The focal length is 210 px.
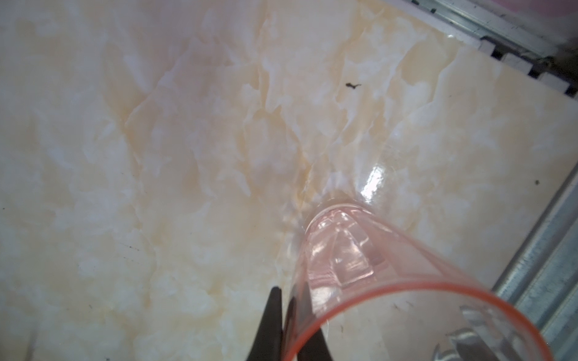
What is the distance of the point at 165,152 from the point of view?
14.4 centimetres

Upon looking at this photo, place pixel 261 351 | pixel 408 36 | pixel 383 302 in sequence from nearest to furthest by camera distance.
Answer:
pixel 261 351, pixel 408 36, pixel 383 302

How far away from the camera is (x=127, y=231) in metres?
0.155

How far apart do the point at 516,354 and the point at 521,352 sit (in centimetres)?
1.1

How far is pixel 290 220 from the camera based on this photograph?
150 millimetres

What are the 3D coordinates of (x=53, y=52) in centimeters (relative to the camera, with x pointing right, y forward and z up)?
(-15.5, 13.4, 7.9)

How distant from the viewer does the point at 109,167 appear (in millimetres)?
147

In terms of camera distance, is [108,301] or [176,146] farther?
[108,301]

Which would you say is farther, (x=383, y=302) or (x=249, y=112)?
(x=383, y=302)

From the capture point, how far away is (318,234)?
15.1 centimetres

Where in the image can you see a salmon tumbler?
[361, 248]

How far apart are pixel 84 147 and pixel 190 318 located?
0.145 m

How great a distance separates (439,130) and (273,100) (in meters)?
0.111

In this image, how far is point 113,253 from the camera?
15.8 centimetres

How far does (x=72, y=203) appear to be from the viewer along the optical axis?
15.2 centimetres

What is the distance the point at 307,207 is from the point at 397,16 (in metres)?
0.126

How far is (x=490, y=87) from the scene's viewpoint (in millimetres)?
131

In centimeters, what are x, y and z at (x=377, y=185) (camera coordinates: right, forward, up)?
(6.2, 14.3, -0.3)

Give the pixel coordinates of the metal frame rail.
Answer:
[536,284]
